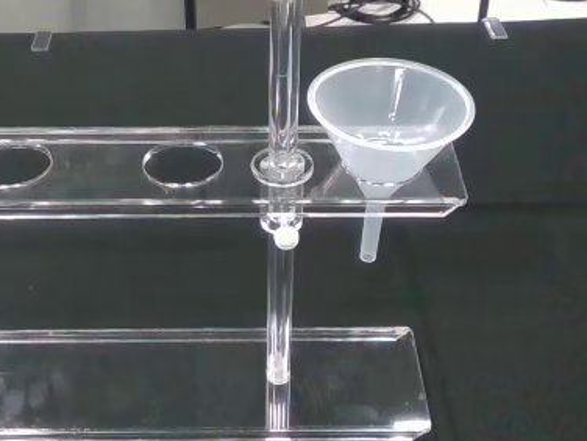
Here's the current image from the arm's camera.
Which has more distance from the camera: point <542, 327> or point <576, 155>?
point <576, 155>
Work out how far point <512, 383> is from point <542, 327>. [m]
0.064
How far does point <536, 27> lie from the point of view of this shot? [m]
1.082
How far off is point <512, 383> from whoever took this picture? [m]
0.663
